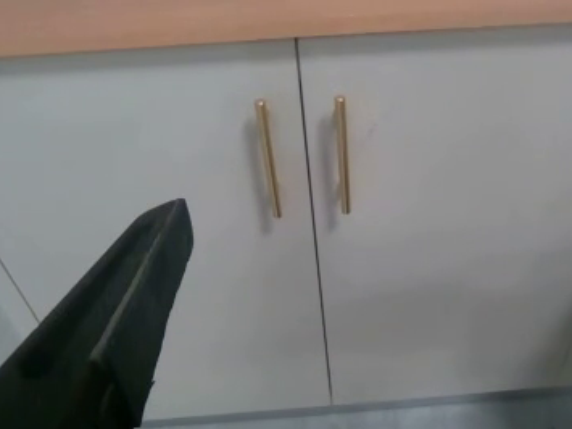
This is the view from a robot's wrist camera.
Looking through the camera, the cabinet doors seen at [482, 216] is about 64.7 centimetres away.
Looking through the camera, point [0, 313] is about 75.0 centimetres away.
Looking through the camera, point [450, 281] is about 72.2 centimetres away.
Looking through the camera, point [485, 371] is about 86.3 centimetres away.
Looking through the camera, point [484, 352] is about 82.9 centimetres away.
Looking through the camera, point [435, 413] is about 99.9 centimetres away.
